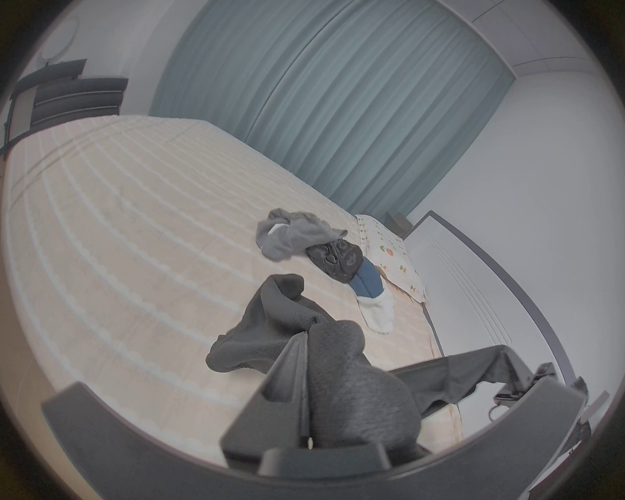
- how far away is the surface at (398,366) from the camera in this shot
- Roughly 0.403 m.
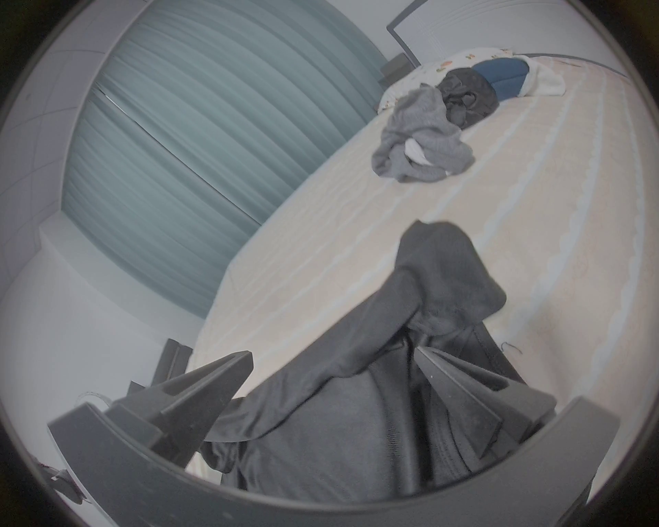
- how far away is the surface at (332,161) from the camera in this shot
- Roughly 0.857 m.
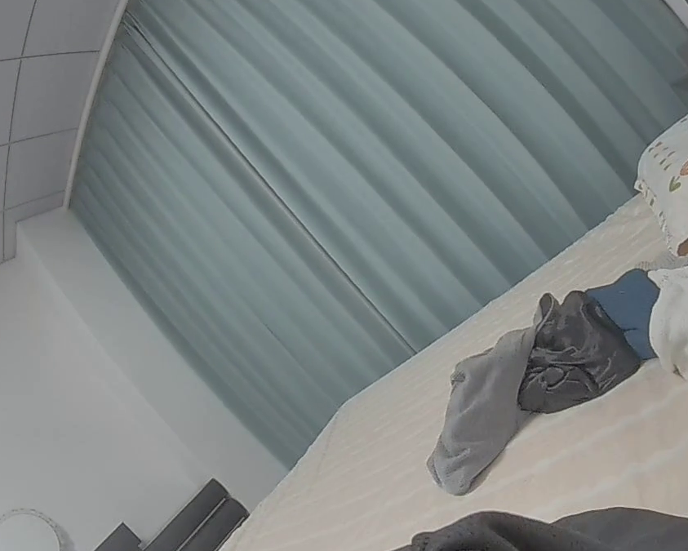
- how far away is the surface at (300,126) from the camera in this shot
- Roughly 1.913 m.
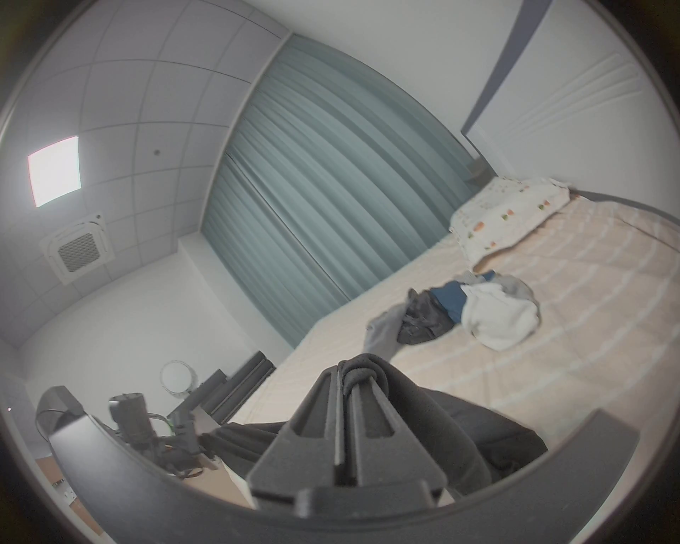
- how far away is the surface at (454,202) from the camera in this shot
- Roughly 1.240 m.
